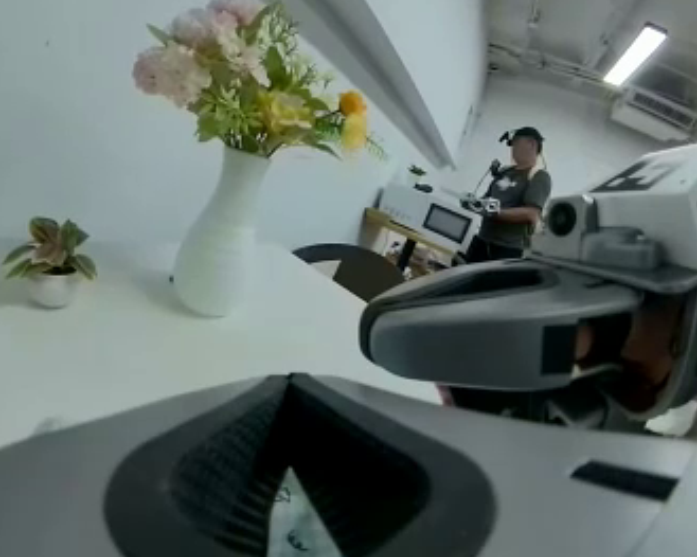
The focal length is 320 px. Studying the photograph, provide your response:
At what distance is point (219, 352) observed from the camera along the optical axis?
1.044 feet

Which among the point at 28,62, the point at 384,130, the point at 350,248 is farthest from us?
the point at 384,130

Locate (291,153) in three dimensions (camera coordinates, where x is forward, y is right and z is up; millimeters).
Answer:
(1021, -188, 428)

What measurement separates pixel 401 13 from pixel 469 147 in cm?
383.0

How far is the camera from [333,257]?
1.426 m

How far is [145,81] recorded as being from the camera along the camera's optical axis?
0.183m

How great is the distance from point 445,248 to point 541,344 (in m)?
1.891

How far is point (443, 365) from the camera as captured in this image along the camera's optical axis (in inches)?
4.34

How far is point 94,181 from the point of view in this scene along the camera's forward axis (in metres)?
0.466

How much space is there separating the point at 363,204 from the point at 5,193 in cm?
178.0

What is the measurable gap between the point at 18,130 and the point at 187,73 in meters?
0.423

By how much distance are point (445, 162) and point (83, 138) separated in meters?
3.883

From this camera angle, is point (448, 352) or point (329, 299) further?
point (329, 299)

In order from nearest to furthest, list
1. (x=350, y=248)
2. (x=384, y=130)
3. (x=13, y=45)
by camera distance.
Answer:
(x=13, y=45), (x=350, y=248), (x=384, y=130)

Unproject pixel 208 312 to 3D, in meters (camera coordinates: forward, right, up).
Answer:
(0.354, -0.163, -0.044)

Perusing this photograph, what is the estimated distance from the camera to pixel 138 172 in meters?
0.548

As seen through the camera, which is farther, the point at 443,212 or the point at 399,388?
the point at 443,212

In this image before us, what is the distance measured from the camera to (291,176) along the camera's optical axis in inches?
42.71

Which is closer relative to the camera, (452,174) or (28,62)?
(28,62)

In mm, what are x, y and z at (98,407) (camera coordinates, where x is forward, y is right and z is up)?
(194, -183, -108)

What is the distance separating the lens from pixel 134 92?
44.7 centimetres

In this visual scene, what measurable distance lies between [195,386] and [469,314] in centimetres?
24.9

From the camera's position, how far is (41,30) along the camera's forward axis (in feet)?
0.805
